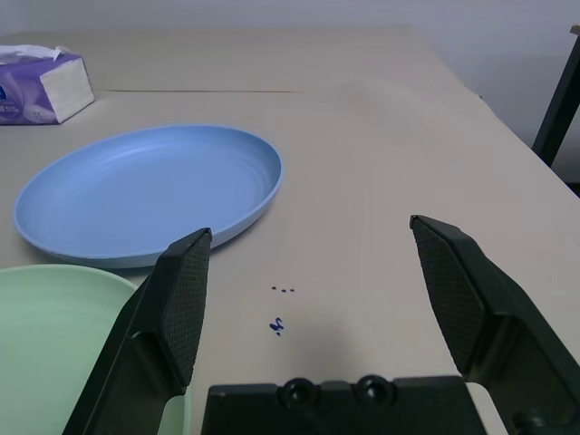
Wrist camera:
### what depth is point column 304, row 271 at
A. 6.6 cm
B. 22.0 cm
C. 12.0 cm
B. 22.0 cm

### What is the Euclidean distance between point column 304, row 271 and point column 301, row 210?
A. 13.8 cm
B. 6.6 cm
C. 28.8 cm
B. 6.6 cm

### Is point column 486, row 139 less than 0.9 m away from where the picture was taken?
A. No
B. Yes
B. Yes

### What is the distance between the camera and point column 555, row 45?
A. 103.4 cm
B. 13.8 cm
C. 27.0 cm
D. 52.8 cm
A. 103.4 cm

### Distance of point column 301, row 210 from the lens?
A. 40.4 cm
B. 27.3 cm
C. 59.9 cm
B. 27.3 cm

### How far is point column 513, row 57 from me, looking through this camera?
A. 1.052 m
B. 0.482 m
A. 1.052 m

